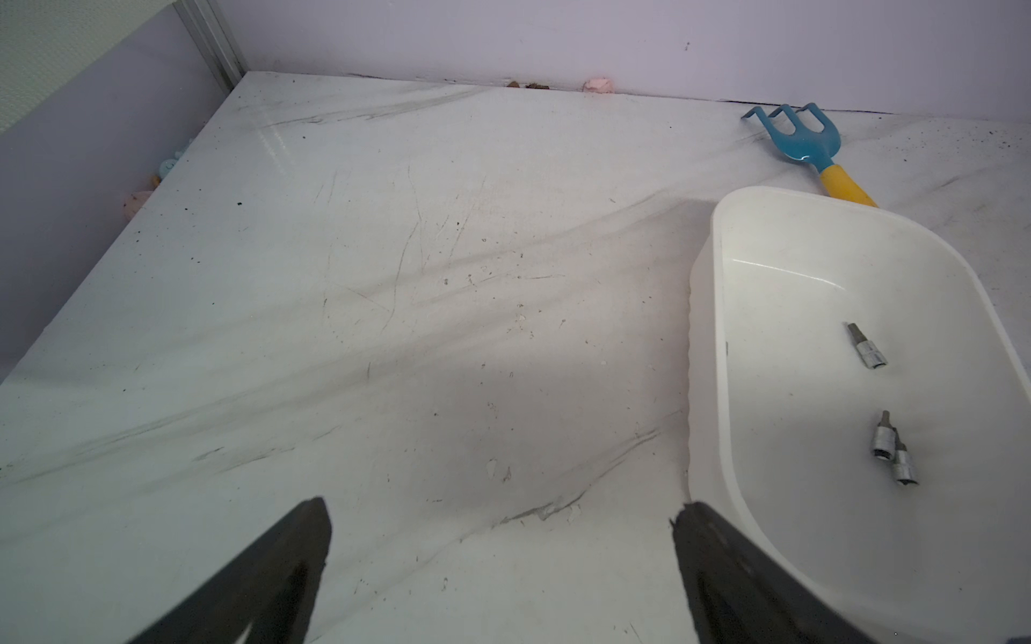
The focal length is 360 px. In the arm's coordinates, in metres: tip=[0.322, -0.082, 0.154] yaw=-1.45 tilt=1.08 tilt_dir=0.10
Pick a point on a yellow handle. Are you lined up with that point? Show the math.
Yellow handle: pixel (843, 189)
Spot straight below the gripper: (501, 557)
Offset right in the picture ≈ 0.318 m
Offset up in the picture ≈ 0.271 m
Picture right, in the arm's axes = (cos(yaw), sin(yaw)) = (cos(-1.45), sin(-1.45)) = (0.121, -0.993)
Picture up, in the arm's axes = (-sin(yaw), cos(yaw)) = (0.993, 0.121)
Move = offset right × picture right + offset up × picture up = 0.318 × (0.121, -0.993) + 0.271 × (0.993, 0.121) = (0.308, -0.283) m
Target = tip + move = (0.322, -0.082) + (0.308, -0.283) = (0.630, -0.365) m
Length of the move = √(0.308² + (-0.283)²) = 0.418 m
Lined up (within 0.02 m)? 0.418 ≥ 0.02, so no
